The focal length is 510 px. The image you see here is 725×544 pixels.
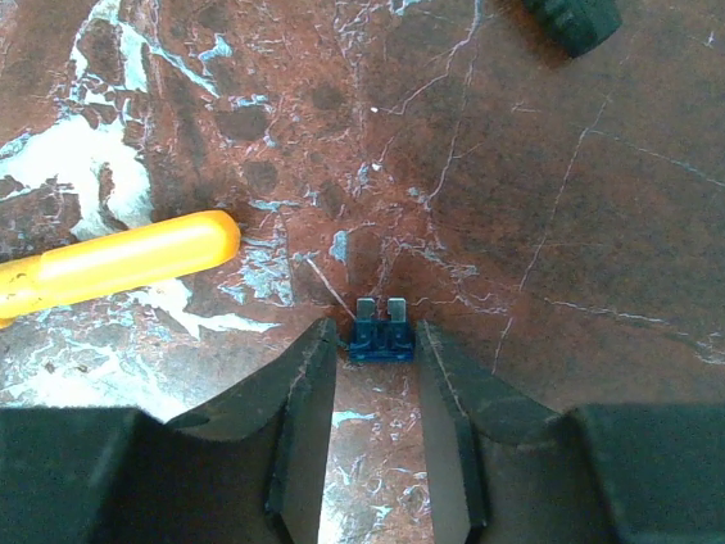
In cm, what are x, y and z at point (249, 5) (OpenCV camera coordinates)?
(-3.1, -7.3, 13.7)

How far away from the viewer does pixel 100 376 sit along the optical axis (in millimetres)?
157

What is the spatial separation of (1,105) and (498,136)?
14.0 centimetres

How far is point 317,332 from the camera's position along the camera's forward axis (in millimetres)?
129

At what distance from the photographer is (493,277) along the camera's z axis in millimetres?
149

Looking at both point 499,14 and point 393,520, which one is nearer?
point 499,14

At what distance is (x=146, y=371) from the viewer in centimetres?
15.7

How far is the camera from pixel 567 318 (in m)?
0.151

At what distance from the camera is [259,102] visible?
142 millimetres

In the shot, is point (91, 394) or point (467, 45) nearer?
point (467, 45)

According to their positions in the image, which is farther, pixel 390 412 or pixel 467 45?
pixel 390 412

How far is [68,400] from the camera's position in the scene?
159 millimetres

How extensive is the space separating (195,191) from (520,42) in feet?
0.330

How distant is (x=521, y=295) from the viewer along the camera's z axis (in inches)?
5.90

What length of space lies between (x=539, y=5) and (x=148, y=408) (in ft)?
0.531

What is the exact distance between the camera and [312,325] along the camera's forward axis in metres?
0.139

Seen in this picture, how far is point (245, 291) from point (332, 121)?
56 millimetres

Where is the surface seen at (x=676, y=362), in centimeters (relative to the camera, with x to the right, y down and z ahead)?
(9.8, 2.8, 15.2)

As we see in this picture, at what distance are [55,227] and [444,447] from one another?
0.130 m

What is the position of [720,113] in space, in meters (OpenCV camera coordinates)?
(0.102, -0.045, 0.138)

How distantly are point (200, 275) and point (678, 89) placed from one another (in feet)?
0.484
